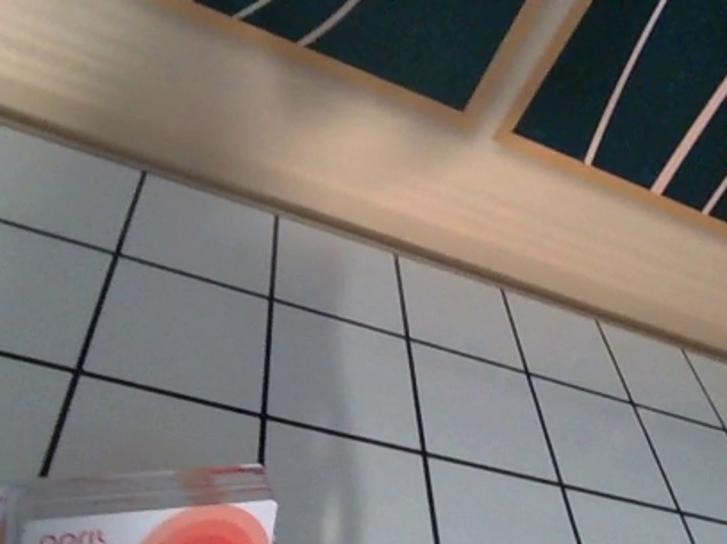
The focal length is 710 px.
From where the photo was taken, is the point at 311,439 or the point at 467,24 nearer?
the point at 311,439

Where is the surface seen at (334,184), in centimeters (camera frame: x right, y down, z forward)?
(-2.2, -6.9, 57.1)

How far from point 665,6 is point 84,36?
0.403m

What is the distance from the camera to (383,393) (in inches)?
17.28

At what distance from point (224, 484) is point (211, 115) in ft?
1.132

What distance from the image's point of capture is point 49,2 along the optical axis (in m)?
0.479

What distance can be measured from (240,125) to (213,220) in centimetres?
8.1

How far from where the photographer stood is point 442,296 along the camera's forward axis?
54.9 centimetres

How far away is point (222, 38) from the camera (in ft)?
1.642

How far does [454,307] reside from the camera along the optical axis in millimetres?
545

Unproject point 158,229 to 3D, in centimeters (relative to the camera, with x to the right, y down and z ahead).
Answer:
(-13.5, -2.7, 46.9)

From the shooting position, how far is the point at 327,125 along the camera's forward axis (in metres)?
0.543

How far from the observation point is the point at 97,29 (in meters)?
0.491

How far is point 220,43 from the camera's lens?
502mm

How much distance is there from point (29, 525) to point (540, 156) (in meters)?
0.465

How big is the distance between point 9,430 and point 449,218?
38.3cm

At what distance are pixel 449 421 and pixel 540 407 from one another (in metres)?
0.088

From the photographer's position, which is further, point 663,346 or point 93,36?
point 663,346

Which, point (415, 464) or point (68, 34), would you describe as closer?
point (415, 464)

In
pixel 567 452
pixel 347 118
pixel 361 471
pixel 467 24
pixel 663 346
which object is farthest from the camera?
pixel 663 346

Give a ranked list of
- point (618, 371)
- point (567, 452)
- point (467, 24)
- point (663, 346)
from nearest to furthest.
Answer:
1. point (567, 452)
2. point (467, 24)
3. point (618, 371)
4. point (663, 346)

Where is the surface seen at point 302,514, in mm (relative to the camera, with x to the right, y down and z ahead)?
(-30, 122, 346)

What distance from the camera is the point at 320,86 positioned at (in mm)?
525
